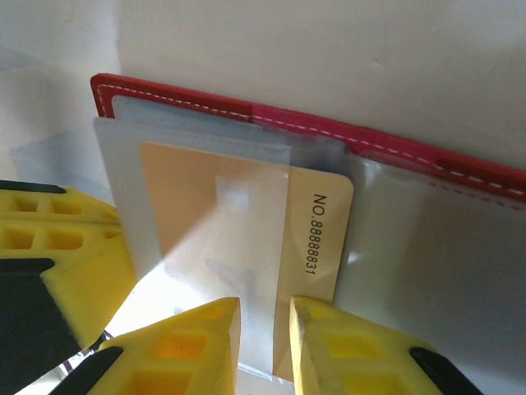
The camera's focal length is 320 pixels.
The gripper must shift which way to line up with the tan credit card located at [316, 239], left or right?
right

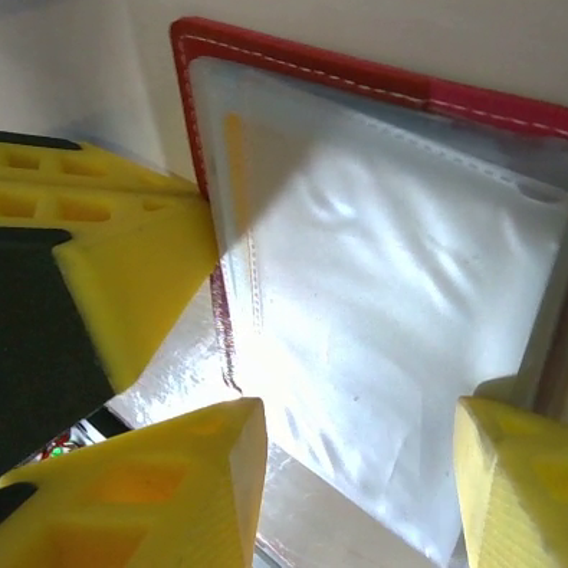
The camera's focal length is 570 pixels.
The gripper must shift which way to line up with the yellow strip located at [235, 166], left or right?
left

